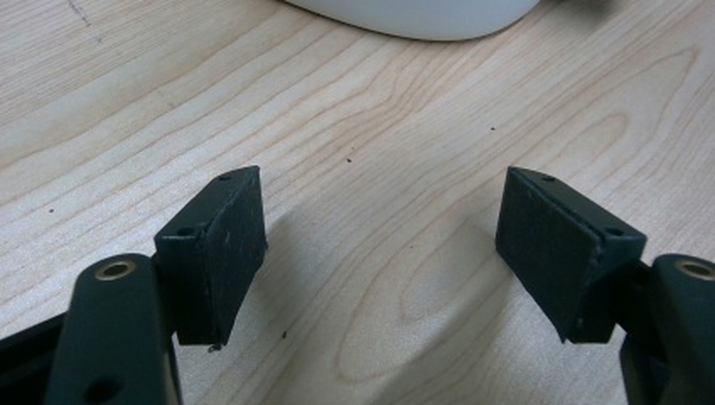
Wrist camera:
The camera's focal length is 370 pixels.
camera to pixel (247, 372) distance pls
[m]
0.090 m
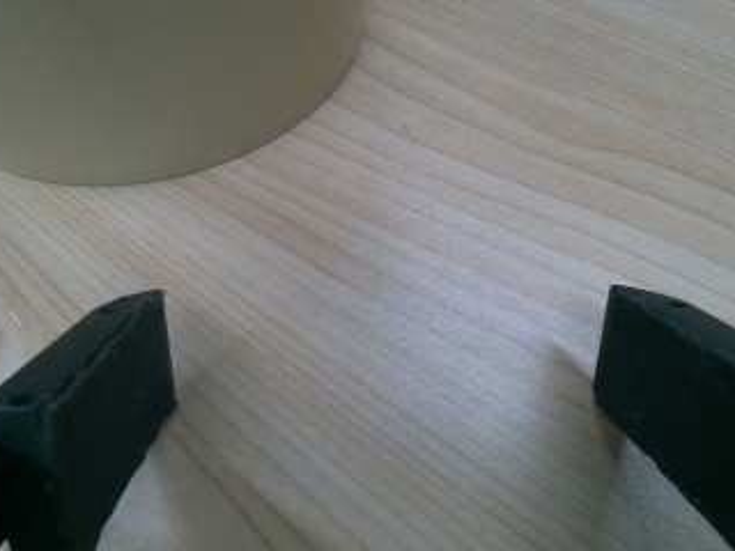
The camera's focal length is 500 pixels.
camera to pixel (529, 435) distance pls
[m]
0.098 m
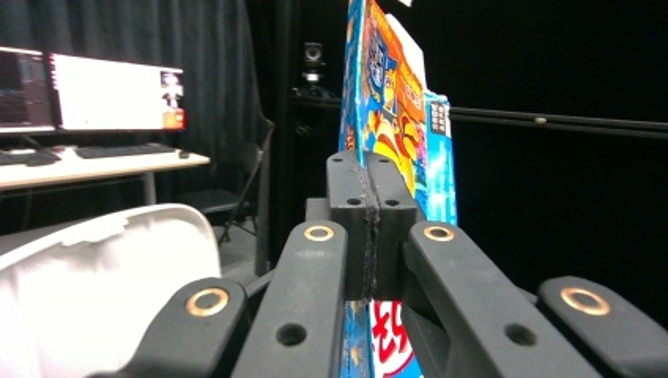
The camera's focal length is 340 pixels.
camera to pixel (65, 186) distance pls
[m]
1.818 m
